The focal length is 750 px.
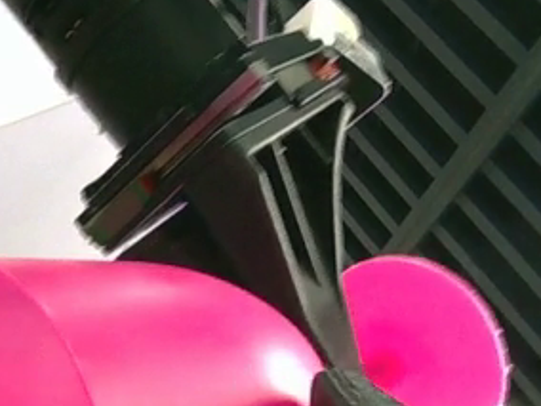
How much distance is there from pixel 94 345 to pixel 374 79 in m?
0.226

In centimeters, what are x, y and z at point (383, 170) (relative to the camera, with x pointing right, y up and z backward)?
(35.9, 9.9, -252.2)

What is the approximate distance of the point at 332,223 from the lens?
247mm

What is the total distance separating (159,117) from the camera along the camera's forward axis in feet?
0.752

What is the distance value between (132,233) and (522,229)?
219.6 centimetres

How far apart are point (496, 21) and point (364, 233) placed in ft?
3.091

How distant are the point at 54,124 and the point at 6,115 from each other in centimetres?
6.0

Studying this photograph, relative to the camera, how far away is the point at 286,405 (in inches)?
5.85

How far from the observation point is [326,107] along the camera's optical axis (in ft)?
0.901

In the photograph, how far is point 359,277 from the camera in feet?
0.849

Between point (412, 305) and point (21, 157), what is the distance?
69.1 centimetres

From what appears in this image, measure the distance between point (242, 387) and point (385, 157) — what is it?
2.429 metres

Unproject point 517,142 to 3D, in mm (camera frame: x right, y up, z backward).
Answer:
(658, 157, -2150)

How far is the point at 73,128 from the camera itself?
2.946 ft

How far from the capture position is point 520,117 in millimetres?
2046

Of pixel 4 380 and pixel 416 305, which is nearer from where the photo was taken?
pixel 4 380

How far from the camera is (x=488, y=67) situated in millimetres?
2129

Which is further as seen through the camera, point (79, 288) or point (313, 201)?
point (313, 201)

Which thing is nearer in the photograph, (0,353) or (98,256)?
(0,353)

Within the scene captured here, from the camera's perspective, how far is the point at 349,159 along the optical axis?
2685 mm

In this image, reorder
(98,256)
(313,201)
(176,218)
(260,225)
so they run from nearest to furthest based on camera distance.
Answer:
(260,225) < (176,218) < (313,201) < (98,256)

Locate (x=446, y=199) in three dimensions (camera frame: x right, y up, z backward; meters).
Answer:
(0.511, 0.005, -2.302)

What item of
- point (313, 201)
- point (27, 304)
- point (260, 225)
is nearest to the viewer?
point (27, 304)
